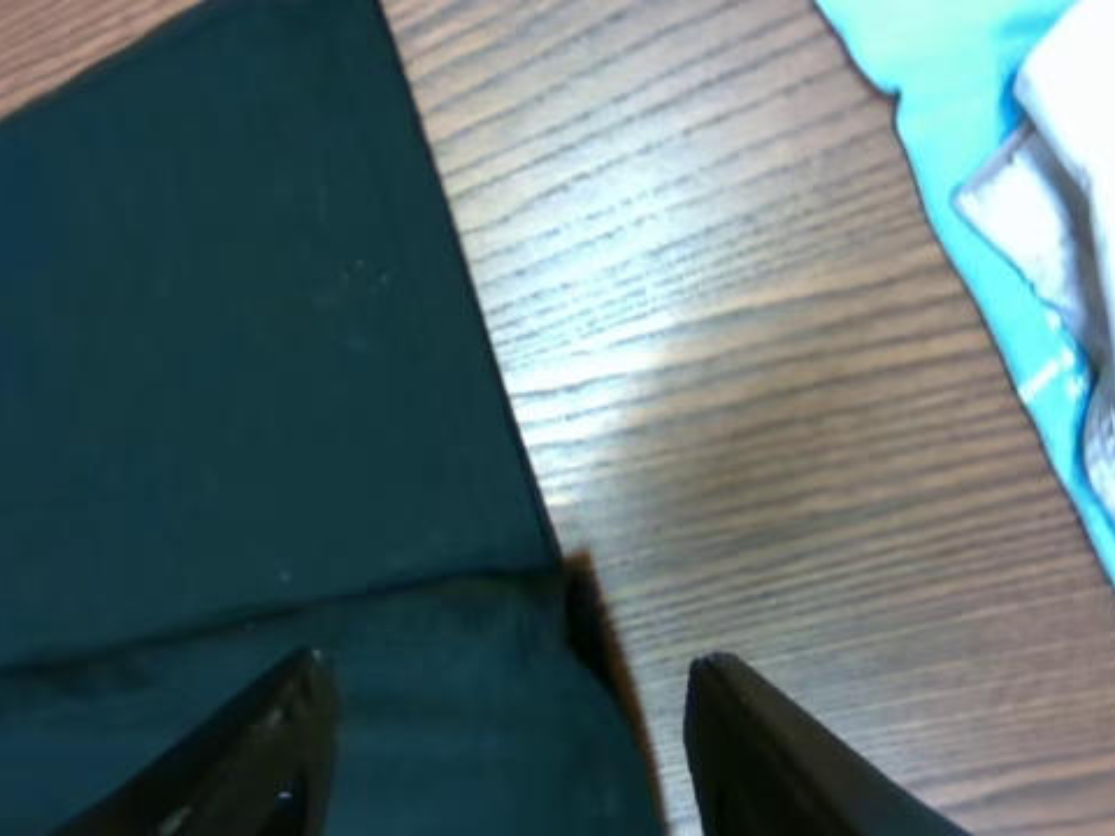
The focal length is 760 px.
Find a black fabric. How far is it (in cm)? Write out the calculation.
Pixel: (140, 416)
Endpoints: (65, 87), (165, 628)
Size in pixels = √((165 - 65)² + (628 - 87)²) = 550 px
True size ≈ 20.3 cm
Depth = focal length × true size / size in pixels = 760 × 20.3 / 550 = 28.1 cm
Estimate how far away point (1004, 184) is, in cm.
20.2
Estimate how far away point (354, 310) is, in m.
0.26
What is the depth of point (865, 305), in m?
0.22
